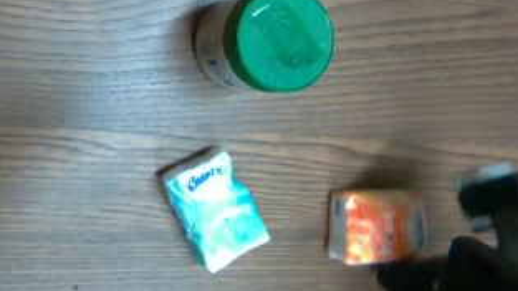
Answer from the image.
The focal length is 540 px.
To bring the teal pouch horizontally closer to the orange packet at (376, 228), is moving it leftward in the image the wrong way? yes
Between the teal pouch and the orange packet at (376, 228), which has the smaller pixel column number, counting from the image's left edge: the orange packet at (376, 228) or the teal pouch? the teal pouch
